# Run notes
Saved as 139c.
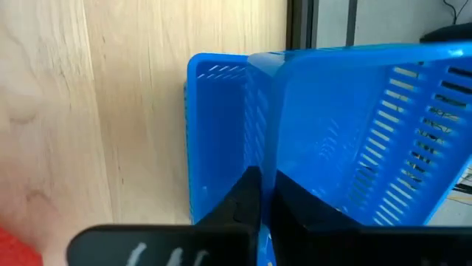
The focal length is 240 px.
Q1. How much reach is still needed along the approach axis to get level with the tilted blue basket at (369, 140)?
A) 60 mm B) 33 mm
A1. A)

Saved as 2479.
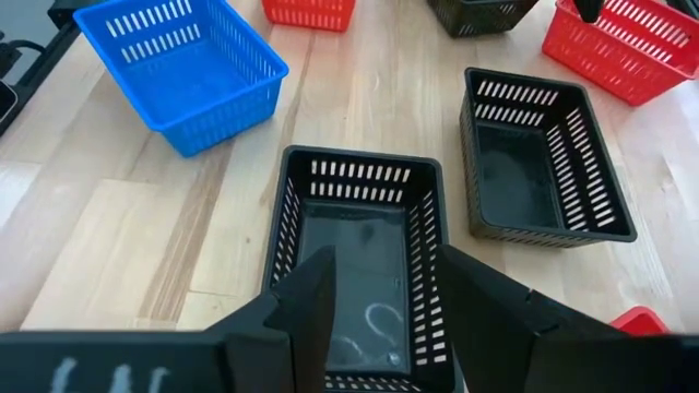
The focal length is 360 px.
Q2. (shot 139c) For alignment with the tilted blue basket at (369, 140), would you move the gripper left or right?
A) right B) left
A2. A)

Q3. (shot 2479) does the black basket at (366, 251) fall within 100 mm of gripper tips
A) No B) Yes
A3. A)

